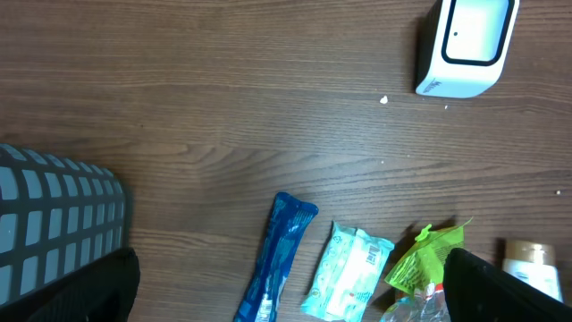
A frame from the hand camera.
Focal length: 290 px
(1) Which way should the end effector shift to line up with the teal packet near <356, 254>, left or right?
Solution: right
(2) What is the fingertip distance to the long blue packet near <295, 213>, in centimeters? Roughly is fine.
Solution: 28 cm
(3) How far does the hand have to reach forward to get level with the teal packet near <356, 254>, in centimeters? Roughly is fine.
Solution: 21 cm
